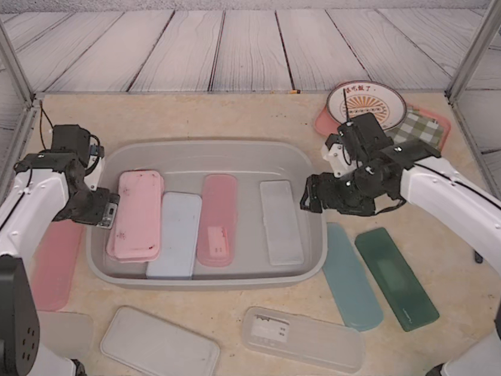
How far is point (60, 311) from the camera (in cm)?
86.3
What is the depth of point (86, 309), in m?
0.864
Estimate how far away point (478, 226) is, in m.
0.511
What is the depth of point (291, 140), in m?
1.137
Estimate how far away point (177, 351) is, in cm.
79.5
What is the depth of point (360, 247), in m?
0.935
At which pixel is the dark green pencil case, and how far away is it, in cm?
(414, 309), 83.9 cm
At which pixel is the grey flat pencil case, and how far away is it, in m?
(186, 359), 0.782 m
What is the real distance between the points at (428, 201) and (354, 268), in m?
0.385
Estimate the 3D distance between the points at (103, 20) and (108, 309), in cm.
65.7
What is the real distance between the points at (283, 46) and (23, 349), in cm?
90.3
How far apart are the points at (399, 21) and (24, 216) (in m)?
0.957
